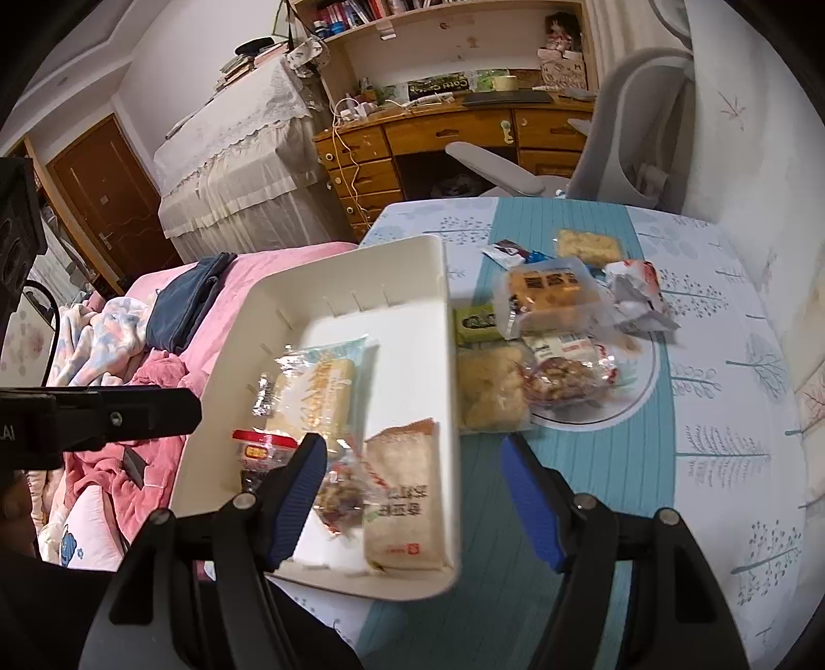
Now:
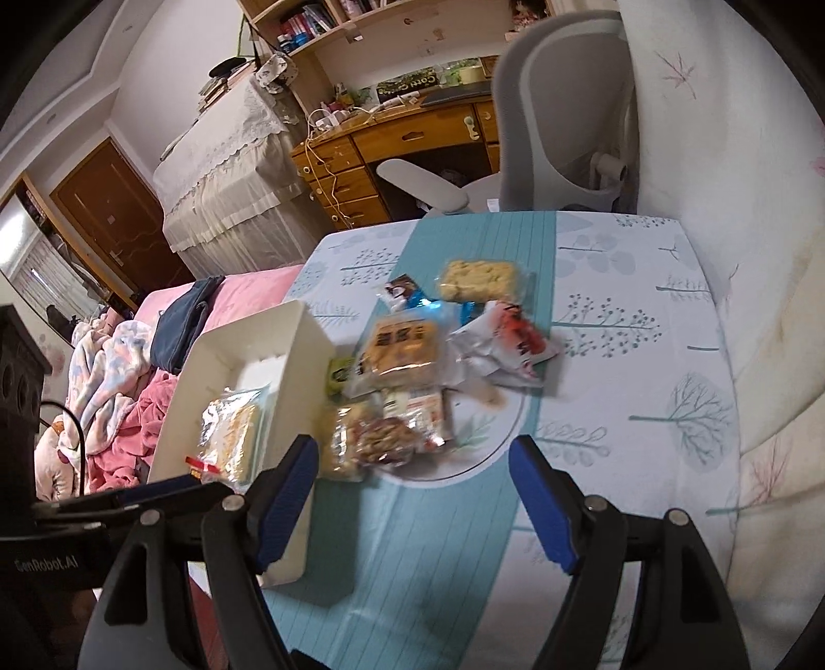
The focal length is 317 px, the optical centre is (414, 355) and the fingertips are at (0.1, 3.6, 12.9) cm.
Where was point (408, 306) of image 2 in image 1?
[532, 262]
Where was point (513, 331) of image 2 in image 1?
[654, 281]
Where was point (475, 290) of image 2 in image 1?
[594, 254]
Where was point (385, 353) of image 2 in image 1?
[538, 296]
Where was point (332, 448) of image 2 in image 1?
[489, 395]
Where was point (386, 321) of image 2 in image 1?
[525, 269]
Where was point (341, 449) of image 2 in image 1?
[501, 395]
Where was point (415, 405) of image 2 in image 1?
[571, 348]
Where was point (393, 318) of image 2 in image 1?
[530, 267]
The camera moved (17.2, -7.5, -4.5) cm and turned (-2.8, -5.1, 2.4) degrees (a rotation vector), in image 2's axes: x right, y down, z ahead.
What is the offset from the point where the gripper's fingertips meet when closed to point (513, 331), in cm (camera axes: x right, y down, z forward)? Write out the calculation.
In image 1: (654, 281)
Lens distortion: too large to triangulate
Depth ≈ 26.1 cm
Right of the camera ≈ 8.5 cm
Down from the camera ≈ -2.0 cm
From the fingertips = (right, down, depth) - fingertips = (8.5, -2.0, 26.1) - (0.1, 3.6, 12.9) = (8.4, -5.6, 13.2) cm
Would the fingertips close on that exact spot? no
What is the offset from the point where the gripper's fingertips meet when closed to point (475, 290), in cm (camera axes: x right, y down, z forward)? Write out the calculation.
In image 1: (594, 254)
Lens distortion: too large to triangulate
Depth ≈ 34.4 cm
Right of the camera ≈ 6.9 cm
Down from the camera ≈ -7.2 cm
From the fingertips = (right, down, depth) - fingertips = (6.9, -7.2, 34.4) - (0.1, 3.6, 12.9) = (6.8, -10.8, 21.5) cm
Would the fingertips close on that exact spot? no
